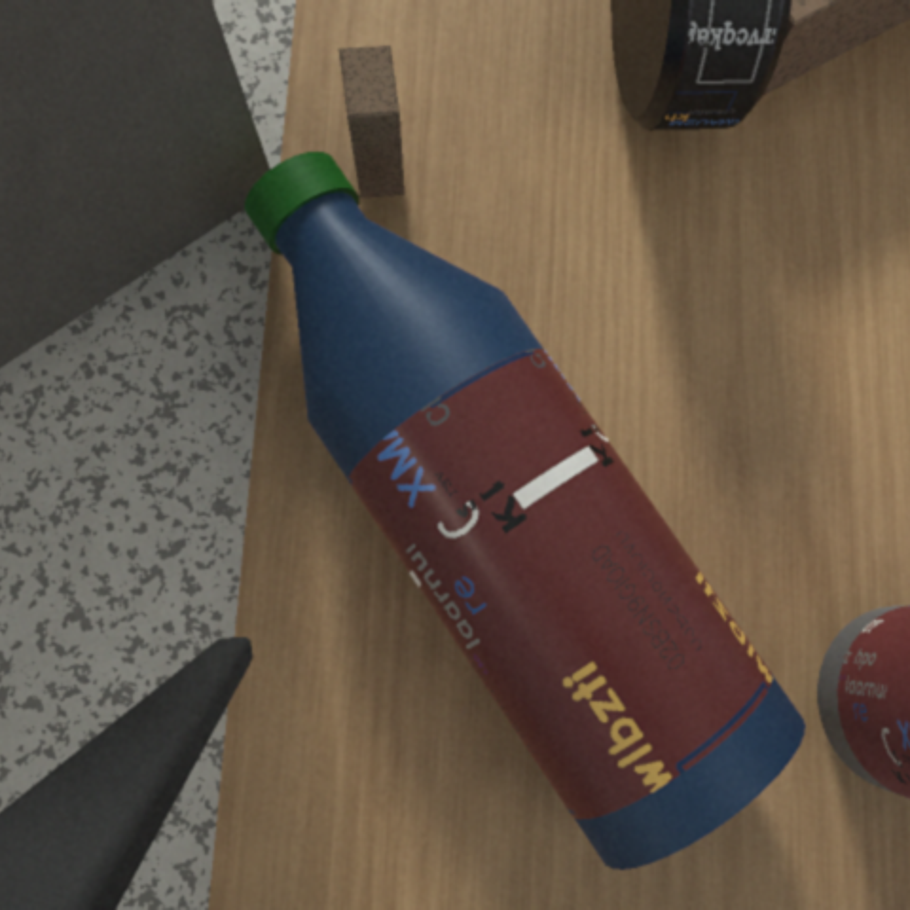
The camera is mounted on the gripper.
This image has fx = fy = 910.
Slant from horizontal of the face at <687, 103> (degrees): 87
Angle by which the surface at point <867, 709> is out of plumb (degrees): 0
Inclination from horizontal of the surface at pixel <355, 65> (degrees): 0
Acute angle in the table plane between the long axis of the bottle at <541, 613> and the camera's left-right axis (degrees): 56
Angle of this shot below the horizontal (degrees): 79
